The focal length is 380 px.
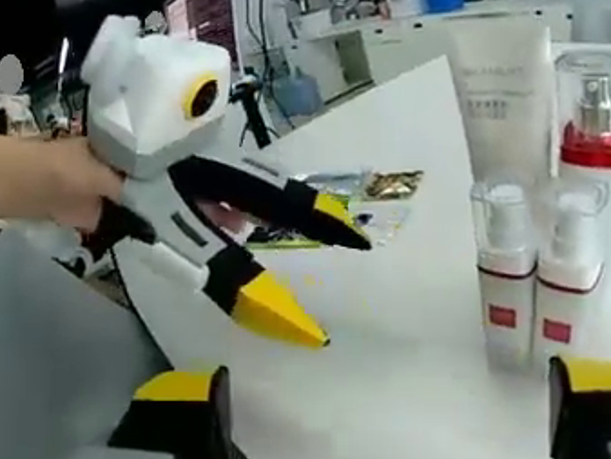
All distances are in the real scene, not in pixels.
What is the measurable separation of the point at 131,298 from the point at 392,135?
1.441ft

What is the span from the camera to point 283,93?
3.69 meters

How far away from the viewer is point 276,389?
251mm

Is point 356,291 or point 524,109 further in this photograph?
point 356,291

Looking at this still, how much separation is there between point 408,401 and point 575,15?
129.9cm

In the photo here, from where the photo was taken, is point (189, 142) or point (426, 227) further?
point (426, 227)

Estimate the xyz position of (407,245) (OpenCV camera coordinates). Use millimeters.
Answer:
(90, 15, 330)

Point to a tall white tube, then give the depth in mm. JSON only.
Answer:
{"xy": [501, 107], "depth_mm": 162}

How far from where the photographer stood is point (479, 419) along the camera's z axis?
6.96 inches

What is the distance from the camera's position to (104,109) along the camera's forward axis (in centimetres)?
17.3

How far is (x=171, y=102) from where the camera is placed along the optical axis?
0.571 ft

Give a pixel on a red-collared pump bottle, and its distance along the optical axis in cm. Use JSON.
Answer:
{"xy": [595, 153], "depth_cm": 13.0}

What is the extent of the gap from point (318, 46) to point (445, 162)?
3.58 metres

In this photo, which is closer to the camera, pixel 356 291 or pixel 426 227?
pixel 356 291

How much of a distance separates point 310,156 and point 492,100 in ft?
1.47

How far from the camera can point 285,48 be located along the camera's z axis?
12.168ft

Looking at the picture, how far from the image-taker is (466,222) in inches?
12.86

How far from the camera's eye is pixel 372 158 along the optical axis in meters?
0.51

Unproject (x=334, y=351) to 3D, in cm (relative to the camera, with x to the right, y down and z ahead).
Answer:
(1.8, 8.7, 26.2)
